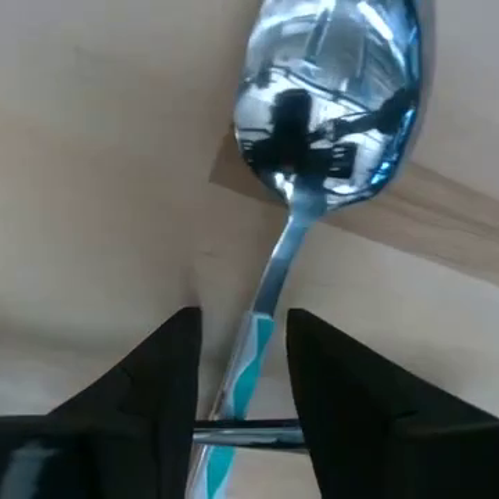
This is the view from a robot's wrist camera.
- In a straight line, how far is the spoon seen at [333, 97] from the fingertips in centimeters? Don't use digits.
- Six centimetres
